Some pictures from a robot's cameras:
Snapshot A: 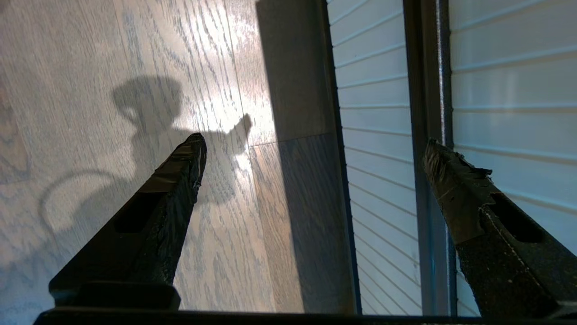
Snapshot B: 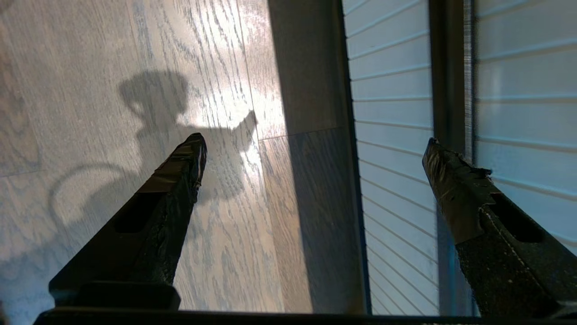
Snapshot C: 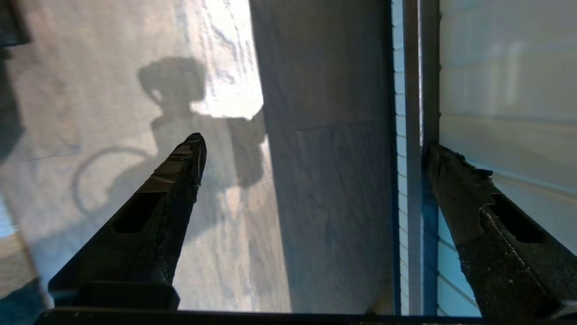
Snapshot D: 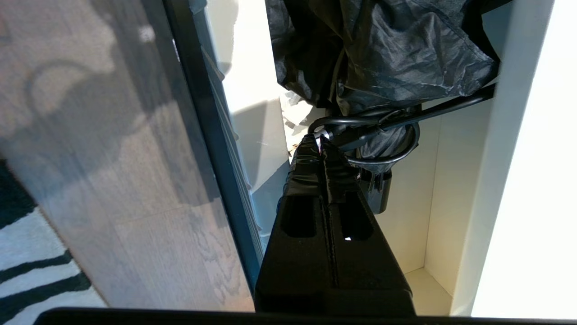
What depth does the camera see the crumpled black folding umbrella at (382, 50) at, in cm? Roughly 15.1 centimetres.
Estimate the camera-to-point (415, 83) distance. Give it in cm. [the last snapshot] Roughly 15.5 centimetres.
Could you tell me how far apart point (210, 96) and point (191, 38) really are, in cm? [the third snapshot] Roughly 7.2 centimetres.
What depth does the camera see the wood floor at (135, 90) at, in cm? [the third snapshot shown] Roughly 35.3 centimetres.
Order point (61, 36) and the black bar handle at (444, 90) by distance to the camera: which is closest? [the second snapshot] The black bar handle at (444, 90).
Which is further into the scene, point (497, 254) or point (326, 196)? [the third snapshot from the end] Point (326, 196).
